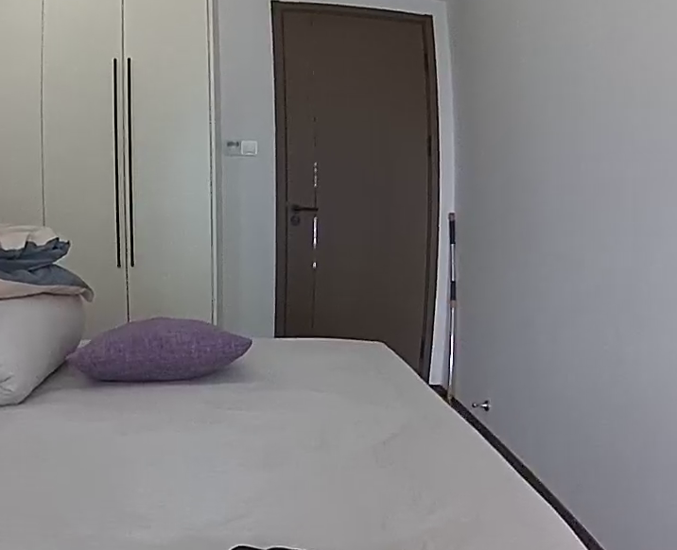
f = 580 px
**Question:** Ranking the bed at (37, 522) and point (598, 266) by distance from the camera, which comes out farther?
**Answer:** point (598, 266)

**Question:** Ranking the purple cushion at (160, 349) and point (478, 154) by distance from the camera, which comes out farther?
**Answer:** point (478, 154)

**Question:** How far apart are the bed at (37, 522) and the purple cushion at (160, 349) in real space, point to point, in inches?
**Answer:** 29.8 inches

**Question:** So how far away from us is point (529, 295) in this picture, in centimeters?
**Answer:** 282.3 centimeters

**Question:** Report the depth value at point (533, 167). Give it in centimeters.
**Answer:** 277.1 centimeters

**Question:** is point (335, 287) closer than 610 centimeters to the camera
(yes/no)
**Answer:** yes

